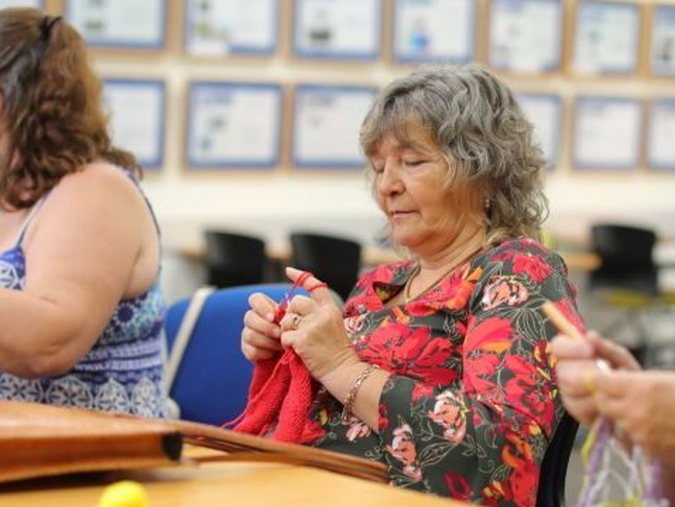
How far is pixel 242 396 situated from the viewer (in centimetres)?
301

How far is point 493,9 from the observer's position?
323 inches

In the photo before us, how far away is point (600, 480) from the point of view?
163 centimetres

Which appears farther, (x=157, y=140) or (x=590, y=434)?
(x=157, y=140)

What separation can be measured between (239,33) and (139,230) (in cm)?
461

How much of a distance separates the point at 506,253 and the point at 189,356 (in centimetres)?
109

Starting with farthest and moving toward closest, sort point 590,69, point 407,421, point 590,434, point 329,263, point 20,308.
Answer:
1. point 590,69
2. point 329,263
3. point 20,308
4. point 407,421
5. point 590,434

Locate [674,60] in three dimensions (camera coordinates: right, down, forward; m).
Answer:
(2.10, -1.21, 8.99)

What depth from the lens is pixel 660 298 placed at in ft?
26.4

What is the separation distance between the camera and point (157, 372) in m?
3.01

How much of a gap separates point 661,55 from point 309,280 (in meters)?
7.04

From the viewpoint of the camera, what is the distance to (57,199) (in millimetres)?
2882

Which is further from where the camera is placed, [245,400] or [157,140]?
[157,140]

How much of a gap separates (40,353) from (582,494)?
1.32 metres

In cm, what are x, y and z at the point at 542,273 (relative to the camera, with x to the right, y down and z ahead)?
(32, 3, 225)

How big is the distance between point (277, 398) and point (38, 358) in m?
0.57

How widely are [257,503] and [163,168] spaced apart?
5.69 metres

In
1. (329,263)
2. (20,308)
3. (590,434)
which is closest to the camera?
(590,434)

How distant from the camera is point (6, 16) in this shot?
121 inches

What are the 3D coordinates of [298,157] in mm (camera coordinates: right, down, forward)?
(-204, -505, 7656)

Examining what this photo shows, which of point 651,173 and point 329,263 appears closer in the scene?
point 329,263

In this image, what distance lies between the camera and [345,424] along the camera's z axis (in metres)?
2.31

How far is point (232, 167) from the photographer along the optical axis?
7438 millimetres
